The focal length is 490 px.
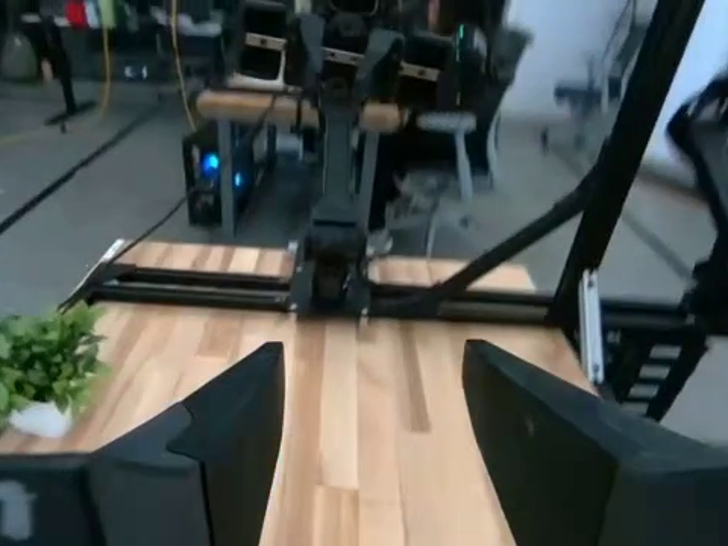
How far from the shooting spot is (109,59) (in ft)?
12.807

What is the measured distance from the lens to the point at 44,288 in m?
2.120

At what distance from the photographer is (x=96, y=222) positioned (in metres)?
2.671

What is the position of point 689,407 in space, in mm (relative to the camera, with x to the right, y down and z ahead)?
(1200, 497, 1871)

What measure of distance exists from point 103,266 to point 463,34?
642 millimetres

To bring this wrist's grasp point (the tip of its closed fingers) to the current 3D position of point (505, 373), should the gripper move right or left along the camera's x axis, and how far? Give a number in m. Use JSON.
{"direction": "right", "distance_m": 0.021}

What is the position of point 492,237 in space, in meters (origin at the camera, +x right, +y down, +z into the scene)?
(0.708, -0.198, 2.784)

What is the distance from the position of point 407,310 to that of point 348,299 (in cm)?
9.2

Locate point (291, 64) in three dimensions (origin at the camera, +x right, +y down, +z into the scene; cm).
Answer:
(-6.3, -18.1, 42.4)

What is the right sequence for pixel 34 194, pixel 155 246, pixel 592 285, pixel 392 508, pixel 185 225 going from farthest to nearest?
pixel 34 194 > pixel 185 225 > pixel 155 246 > pixel 592 285 > pixel 392 508

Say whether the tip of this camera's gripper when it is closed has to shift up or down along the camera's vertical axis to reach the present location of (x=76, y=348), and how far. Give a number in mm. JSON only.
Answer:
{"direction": "down", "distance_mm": 57}

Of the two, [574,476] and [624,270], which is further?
[624,270]

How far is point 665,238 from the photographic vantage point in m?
3.107

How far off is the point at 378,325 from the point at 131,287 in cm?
39.0

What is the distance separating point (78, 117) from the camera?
420.9 cm

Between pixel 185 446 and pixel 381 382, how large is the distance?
23.66 inches

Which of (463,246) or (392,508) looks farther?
(463,246)

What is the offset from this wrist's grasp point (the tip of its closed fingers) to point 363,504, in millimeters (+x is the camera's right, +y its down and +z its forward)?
(-5, 215, 386)

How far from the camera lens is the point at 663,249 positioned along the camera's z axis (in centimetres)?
297.9

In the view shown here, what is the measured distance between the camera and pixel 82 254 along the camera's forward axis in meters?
2.389

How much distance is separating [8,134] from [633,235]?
4515mm

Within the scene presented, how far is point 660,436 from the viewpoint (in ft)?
0.215

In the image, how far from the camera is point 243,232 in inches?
100.94

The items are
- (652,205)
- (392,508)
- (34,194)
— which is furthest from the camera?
(652,205)

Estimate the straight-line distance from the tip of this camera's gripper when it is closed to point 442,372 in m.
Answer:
0.586

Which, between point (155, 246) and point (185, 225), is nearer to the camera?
point (155, 246)

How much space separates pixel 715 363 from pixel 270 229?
6.957 feet
